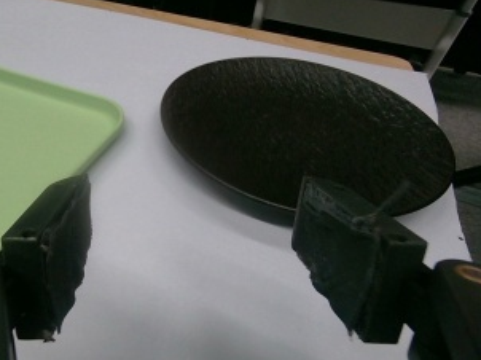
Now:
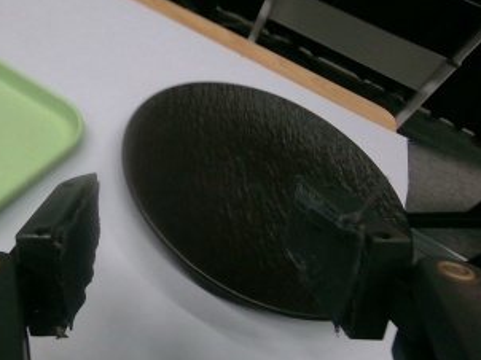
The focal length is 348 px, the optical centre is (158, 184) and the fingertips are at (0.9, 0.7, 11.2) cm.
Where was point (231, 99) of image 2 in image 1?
[247, 70]
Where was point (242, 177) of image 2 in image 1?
[273, 128]
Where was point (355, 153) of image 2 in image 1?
[376, 90]
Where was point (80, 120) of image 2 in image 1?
[120, 111]
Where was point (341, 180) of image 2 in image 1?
[368, 114]
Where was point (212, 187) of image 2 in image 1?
[247, 140]
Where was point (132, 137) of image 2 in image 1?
[168, 112]
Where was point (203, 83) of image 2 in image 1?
[218, 61]
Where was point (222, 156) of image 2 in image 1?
[250, 116]
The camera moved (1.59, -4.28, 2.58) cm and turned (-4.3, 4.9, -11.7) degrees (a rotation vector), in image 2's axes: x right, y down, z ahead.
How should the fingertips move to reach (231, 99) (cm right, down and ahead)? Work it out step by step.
In image 1: (247, 70)
Lens distortion: small
Corrected for the turn = (247, 70) rotated by (4.3, -4.9, 11.7) degrees = (242, 61)
Parallax in y = 61 - 99 = -38 px
Pixels from centre = 61 - 184 = -123 px
Depth = (focal length * move down - pixels from centre * move ahead) / parallax = (348 * (-4.28) - (-123) * 2.58) / (-38) = (-1489.44 - (-317.34)) / (-38) = -1172.1 / (-38) = 30.8 cm
Right of the camera = (x - centre x) * depth / focal length = (231 - 158) * 30.8 / 348 = 6.5 cm
Down from the camera = (y - centre y) * depth / focal length = (99 - 184) * 30.8 / 348 = -7.5 cm
From the fingertips = (right, down, depth) - fingertips = (6.5, -7.5, 30.8) - (0.9, 0.7, 11.2) = (5.6, -8.2, 19.6) cm
Would the fingertips close on that exact spot? no
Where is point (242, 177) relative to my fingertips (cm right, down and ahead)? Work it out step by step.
In image 1: (273, 128)
Lens distortion: small
Corrected for the turn = (273, 128) rotated by (4.3, -4.9, 11.7) degrees = (254, 124)
Parallax in y = 124 - 177 = -53 px
Pixels from centre = 124 - 184 = -60 px
Depth = (focal length * move down - pixels from centre * move ahead) / parallax = (348 * (-4.28) - (-60) * 2.58) / (-53) = (-1489.44 - (-154.8)) / (-53) = -1334.64 / (-53) = 25.2 cm
Right of the camera = (x - centre x) * depth / focal length = (242 - 158) * 25.2 / 348 = 6.1 cm
Down from the camera = (y - centre y) * depth / focal length = (177 - 184) * 25.2 / 348 = -0.5 cm
From the fingertips = (right, down, depth) - fingertips = (6.1, -0.5, 25.2) - (0.9, 0.7, 11.2) = (5.2, -1.2, 14.0) cm
Would the fingertips close on that exact spot? no
